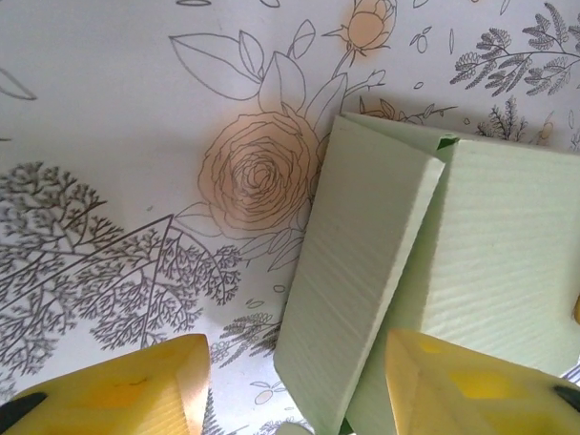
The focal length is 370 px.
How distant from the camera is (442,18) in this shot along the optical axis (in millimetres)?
123

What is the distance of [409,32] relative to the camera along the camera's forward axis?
0.391 ft

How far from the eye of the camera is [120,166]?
0.302ft

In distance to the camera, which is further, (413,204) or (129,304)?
(129,304)

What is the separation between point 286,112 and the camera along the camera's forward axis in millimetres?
109

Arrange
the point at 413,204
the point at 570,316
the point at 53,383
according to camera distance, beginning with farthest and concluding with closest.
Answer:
the point at 570,316 → the point at 413,204 → the point at 53,383

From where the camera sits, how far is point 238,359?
144 mm

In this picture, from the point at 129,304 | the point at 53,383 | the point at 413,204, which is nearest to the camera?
the point at 53,383

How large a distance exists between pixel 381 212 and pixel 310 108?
0.129 feet

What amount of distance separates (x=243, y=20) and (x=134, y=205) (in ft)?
0.181

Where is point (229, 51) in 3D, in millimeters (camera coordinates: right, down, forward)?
(-15, -42, 94)

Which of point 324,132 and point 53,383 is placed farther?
point 324,132

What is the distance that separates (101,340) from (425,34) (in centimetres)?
14.1

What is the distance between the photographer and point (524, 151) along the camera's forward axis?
107 millimetres

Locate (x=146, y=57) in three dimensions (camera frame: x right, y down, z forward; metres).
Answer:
(-0.033, -0.037, 0.085)

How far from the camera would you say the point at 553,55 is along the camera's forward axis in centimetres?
16.4

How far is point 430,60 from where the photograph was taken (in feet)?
0.422

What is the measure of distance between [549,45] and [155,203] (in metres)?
0.176

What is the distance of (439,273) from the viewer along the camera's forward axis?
0.321 ft

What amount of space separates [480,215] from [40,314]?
0.399ft

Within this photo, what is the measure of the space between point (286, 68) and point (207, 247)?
0.058 m

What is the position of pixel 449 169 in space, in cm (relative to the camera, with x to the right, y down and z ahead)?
(3.9, -1.2, 9.0)

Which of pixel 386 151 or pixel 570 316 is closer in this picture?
pixel 386 151
